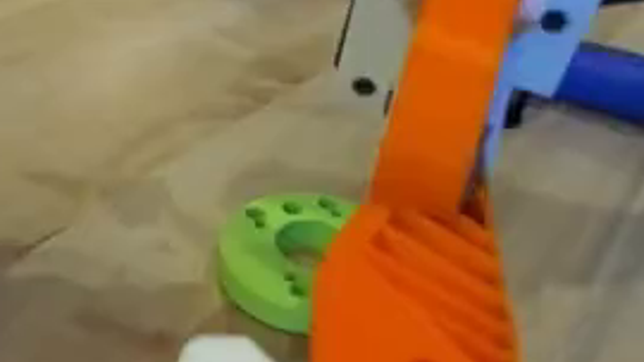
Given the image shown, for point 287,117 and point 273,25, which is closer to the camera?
point 287,117

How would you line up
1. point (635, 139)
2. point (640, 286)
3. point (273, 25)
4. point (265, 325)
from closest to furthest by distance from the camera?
point (265, 325), point (640, 286), point (635, 139), point (273, 25)

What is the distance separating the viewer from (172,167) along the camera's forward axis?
48.9 centimetres

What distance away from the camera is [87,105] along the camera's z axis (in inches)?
20.77

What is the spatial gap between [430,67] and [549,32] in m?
0.091

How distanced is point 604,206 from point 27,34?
38.3cm

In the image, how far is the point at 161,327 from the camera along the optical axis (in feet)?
1.268

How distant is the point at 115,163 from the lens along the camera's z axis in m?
0.484

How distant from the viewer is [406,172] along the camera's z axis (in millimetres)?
164

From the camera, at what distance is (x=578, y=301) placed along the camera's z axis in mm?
442

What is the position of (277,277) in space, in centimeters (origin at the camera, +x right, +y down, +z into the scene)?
(-1.9, 4.4, 39.6)

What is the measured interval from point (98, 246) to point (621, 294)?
0.270 meters

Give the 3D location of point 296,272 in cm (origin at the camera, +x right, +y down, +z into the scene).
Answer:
(-1.1, 4.2, 39.9)

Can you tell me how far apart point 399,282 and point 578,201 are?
41.0 cm

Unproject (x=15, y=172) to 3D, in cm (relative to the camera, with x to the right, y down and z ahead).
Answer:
(-15.6, -0.3, 46.5)

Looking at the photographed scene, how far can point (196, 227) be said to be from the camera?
44.9 centimetres

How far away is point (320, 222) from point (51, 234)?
5.04 inches

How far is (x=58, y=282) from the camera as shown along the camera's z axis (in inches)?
15.84

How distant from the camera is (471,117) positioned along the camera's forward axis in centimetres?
16.3

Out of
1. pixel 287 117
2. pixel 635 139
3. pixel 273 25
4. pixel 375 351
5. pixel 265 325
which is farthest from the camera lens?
pixel 273 25

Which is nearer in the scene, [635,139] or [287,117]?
[287,117]

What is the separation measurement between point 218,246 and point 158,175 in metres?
0.067
